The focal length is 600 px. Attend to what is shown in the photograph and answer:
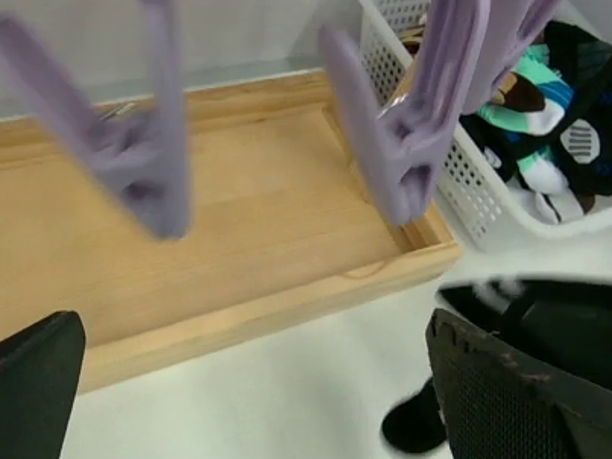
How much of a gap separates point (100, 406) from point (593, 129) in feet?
1.901

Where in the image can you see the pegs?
(138, 158)

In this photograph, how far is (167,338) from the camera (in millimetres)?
430

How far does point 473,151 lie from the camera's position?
0.549 m

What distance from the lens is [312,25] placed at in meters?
0.698

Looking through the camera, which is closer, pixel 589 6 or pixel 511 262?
pixel 511 262

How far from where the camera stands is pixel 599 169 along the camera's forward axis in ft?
2.198

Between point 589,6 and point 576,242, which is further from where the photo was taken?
point 589,6

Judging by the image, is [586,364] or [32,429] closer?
[32,429]

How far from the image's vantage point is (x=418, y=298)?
0.575 m

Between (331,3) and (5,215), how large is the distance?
1.390 ft

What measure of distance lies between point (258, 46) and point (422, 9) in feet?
0.658

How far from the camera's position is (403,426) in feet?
1.242

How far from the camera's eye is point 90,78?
23.71 inches

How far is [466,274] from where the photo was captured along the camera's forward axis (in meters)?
0.608

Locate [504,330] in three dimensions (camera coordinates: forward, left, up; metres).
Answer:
(0.317, -0.102, -0.053)

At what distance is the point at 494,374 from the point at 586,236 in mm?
636

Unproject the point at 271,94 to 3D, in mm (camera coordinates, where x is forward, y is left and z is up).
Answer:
(604, 36, 135)
